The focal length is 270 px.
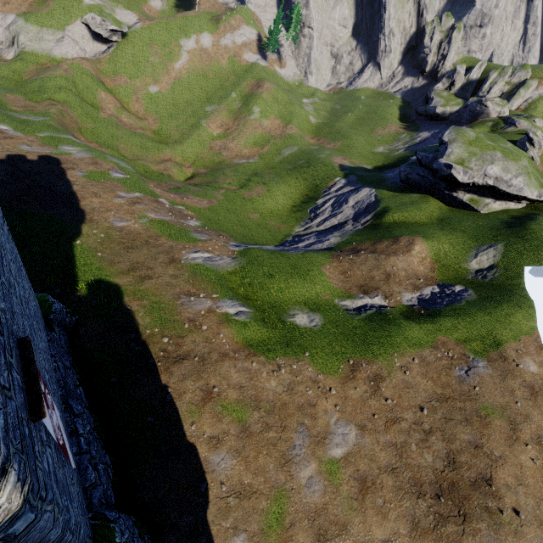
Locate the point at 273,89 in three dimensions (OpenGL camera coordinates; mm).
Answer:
(458, 39255, -58562)

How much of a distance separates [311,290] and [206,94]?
54968 millimetres

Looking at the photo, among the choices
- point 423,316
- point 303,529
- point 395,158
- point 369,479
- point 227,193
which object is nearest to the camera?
point 303,529

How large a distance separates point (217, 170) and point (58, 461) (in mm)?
46899

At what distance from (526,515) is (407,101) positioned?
74.3 meters

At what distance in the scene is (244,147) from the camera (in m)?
52.5

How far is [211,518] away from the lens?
10.3m

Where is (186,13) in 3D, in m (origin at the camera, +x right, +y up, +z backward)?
(-18.39, 55.54, -58.56)

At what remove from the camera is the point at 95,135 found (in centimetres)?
4134

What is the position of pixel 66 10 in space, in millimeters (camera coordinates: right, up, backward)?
(-37546, 47807, -49750)

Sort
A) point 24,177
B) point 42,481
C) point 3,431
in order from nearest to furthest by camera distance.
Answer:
point 3,431 → point 42,481 → point 24,177

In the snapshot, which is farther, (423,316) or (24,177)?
(24,177)

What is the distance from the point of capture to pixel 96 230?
22.4m

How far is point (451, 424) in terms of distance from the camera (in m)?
14.6

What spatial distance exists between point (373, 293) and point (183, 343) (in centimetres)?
1598

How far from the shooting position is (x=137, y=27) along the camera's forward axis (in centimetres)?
5431

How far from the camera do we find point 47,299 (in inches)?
510

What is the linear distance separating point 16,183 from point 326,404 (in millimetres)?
30279

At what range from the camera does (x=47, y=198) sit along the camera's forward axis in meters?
23.7

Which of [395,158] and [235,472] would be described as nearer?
[235,472]

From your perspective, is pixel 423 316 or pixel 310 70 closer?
pixel 423 316

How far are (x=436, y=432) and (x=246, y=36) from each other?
81.3 metres

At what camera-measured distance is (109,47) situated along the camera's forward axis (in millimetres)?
52469
